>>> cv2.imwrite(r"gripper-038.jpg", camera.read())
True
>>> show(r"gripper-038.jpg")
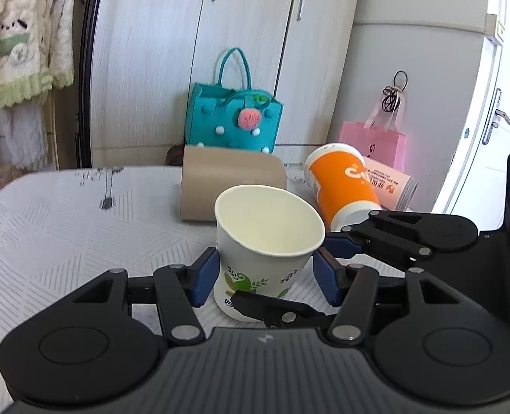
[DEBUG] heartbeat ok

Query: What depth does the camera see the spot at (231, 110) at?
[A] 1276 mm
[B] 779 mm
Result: [B] 779 mm
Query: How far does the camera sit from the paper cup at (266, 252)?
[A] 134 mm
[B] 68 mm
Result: [A] 134 mm
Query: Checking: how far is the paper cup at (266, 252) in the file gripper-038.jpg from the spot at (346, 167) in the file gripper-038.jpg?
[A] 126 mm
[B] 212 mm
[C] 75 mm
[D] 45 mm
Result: [B] 212 mm
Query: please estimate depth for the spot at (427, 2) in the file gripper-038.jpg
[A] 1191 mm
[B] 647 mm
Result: [B] 647 mm
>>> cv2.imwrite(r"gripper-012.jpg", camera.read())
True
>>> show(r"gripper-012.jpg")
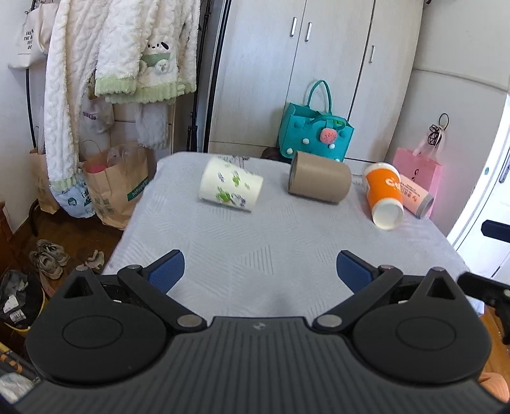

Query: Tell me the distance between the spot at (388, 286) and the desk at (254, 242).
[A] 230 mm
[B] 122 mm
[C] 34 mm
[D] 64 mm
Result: [A] 230 mm
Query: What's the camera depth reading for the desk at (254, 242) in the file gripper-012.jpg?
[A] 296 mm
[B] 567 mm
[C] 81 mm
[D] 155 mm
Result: [A] 296 mm
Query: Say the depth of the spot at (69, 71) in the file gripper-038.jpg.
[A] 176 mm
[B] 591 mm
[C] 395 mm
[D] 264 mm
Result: [B] 591 mm
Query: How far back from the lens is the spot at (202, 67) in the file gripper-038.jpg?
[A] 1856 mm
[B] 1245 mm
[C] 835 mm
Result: [C] 835 mm
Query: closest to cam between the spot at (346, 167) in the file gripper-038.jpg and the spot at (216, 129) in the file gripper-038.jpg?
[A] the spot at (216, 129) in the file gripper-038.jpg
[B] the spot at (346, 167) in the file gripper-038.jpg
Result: [B] the spot at (346, 167) in the file gripper-038.jpg
